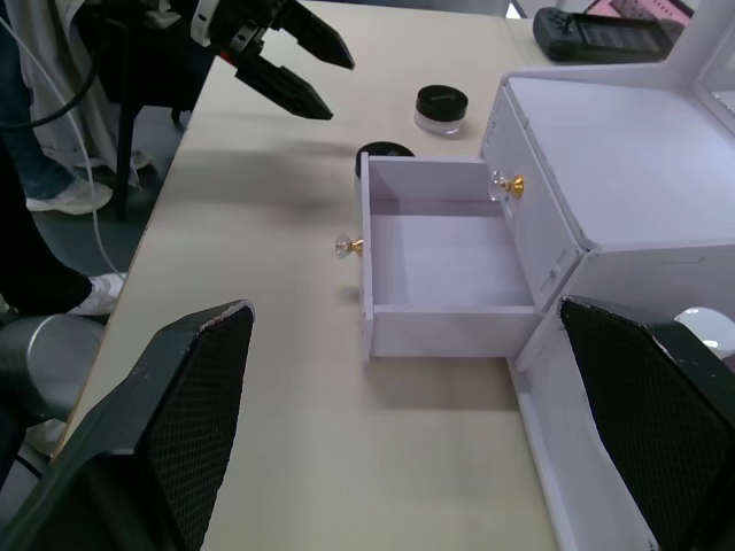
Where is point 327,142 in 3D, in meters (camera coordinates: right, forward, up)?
(-0.042, 0.426, 0.123)

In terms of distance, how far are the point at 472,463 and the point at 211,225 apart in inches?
9.80

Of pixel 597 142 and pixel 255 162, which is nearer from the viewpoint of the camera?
pixel 597 142

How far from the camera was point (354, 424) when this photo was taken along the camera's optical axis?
0.257 metres

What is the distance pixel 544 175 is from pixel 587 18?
0.521 m

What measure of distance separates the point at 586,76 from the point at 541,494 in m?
0.259

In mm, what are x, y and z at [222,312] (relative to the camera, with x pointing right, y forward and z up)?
(-29, 87, -8)

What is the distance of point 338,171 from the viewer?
0.399 m

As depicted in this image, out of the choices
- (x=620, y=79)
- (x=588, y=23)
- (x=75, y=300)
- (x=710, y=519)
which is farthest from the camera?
(x=75, y=300)

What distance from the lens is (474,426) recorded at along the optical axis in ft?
0.860

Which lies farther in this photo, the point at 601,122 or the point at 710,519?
the point at 601,122

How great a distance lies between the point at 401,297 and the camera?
0.303 m

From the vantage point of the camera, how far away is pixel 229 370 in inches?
3.32

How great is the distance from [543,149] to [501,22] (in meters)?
0.516

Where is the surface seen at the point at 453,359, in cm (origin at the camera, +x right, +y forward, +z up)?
(5.2, 28.9, -5.6)

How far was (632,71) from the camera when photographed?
0.294 metres

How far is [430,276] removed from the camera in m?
0.315

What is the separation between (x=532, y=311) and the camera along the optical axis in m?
0.246

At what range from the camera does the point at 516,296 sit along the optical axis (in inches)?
11.90

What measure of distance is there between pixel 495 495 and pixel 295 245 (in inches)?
8.33

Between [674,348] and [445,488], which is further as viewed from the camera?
[445,488]

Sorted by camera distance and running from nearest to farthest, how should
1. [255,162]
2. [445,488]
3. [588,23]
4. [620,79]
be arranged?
[445,488] → [620,79] → [255,162] → [588,23]

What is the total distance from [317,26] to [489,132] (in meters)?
0.175
